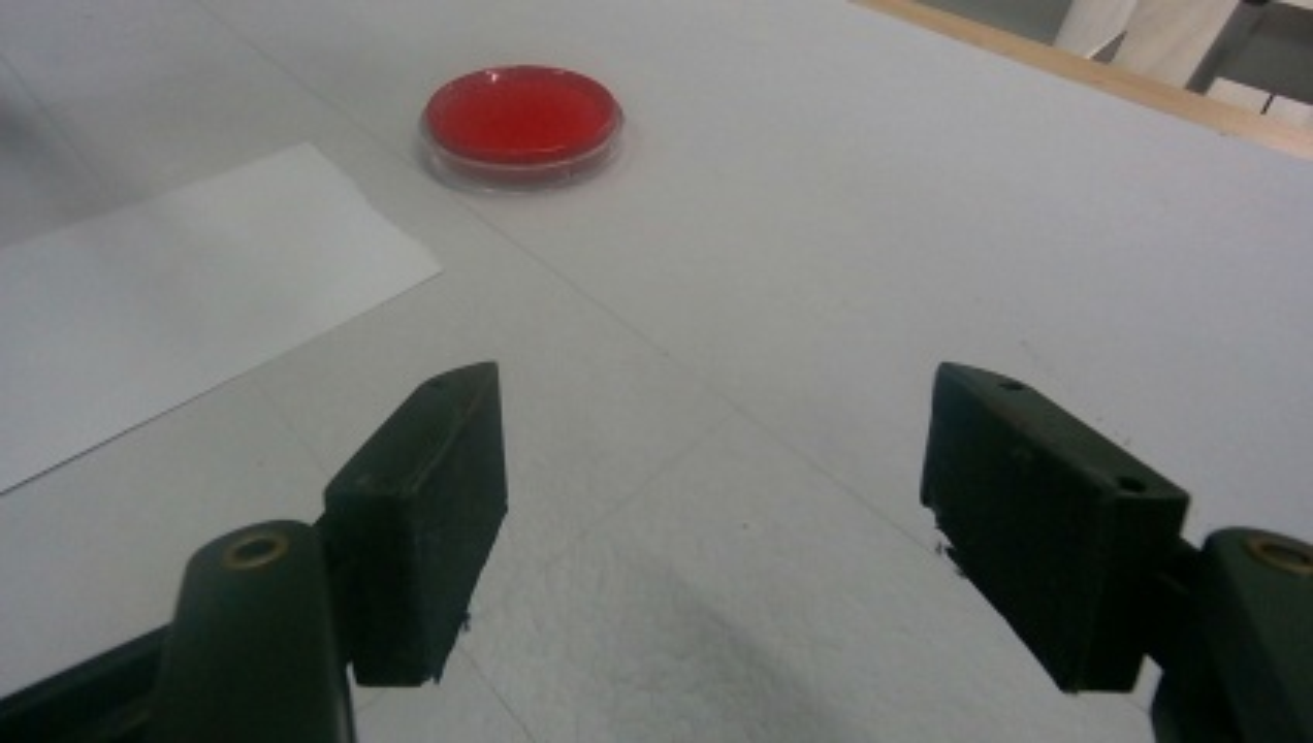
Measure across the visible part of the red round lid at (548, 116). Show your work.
True size ≈ 7.6 cm
Endpoints: (425, 116), (620, 116)
Size in the image = 620 − 425 = 195 px
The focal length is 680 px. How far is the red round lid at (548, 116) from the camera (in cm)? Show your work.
Distance = focal length × true size / size in the image = 680 × 7.6 / 195 = 26.5 cm
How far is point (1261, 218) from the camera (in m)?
0.262
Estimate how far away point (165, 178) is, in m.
0.249
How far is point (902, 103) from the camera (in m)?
0.316
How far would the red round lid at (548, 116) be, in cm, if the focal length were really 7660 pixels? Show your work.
Distance = focal length × true size / size in the image = 7660 × 7.6 / 195 = 298.5 cm
